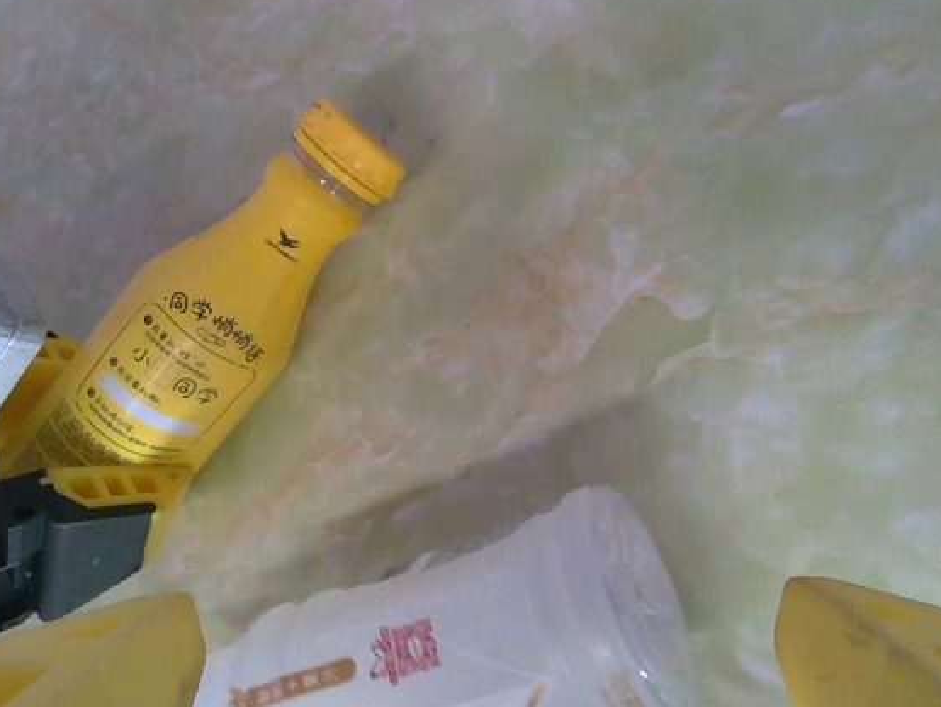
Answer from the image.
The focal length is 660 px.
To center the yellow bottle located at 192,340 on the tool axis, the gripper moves 10 cm left and 2 cm down.
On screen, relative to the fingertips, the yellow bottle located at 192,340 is higher.
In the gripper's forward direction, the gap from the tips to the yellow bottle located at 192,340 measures 15 cm.
